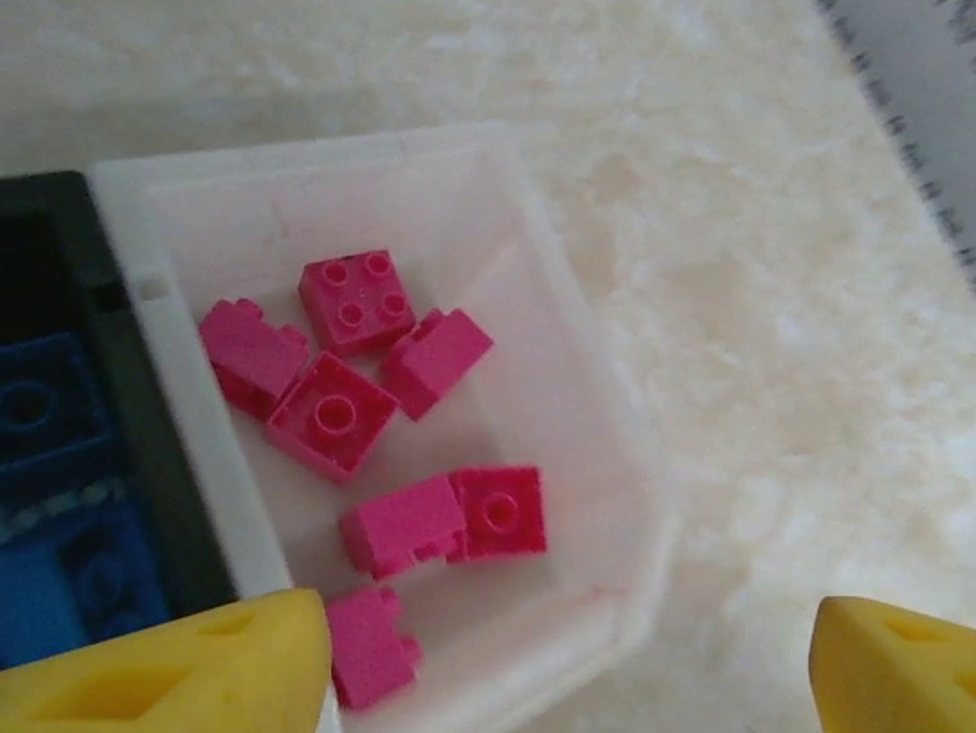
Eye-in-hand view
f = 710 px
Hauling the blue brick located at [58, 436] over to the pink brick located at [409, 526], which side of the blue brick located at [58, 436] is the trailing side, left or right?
left
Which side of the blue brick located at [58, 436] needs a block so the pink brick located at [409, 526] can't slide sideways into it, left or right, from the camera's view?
right
